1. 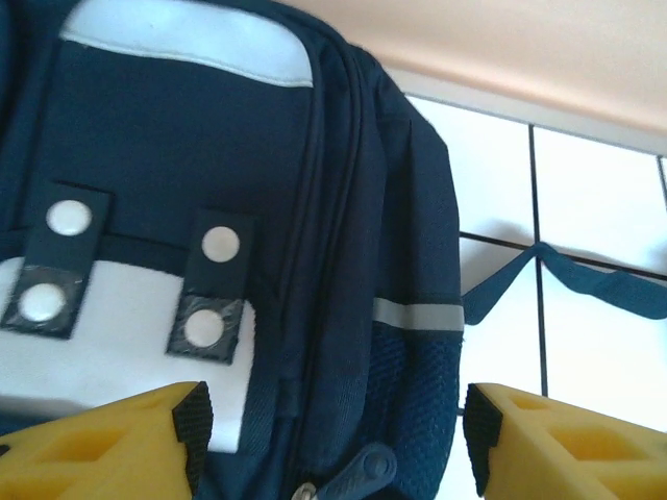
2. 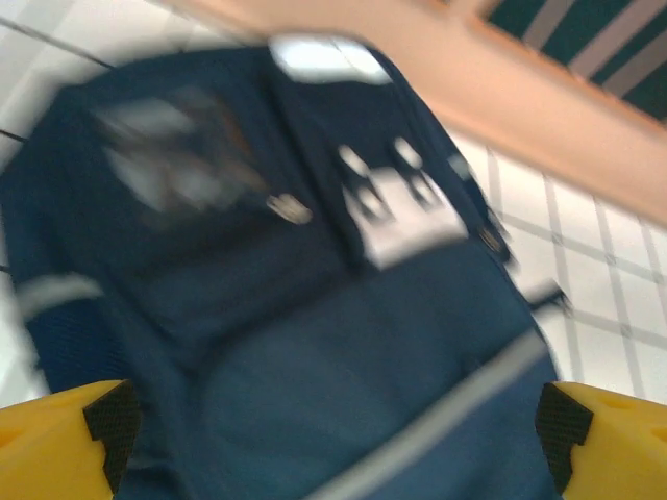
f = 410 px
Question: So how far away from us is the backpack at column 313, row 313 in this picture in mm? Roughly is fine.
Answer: approximately 258 mm

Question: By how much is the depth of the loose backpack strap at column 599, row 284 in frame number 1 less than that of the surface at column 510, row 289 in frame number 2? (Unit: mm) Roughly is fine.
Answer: 80 mm

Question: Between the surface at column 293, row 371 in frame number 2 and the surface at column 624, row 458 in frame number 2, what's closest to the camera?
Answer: the surface at column 624, row 458 in frame number 2

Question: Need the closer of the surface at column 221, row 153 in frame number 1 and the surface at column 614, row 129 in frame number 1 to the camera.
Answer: the surface at column 221, row 153 in frame number 1

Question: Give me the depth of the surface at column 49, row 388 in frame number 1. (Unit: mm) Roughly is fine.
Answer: approximately 142 mm

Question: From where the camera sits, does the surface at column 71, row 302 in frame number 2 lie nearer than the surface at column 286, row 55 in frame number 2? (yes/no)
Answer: yes

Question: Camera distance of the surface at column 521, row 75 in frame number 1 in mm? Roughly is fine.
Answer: approximately 294 mm

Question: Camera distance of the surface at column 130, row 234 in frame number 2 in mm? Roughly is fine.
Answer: approximately 246 mm

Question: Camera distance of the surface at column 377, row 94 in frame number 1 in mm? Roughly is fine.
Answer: approximately 194 mm

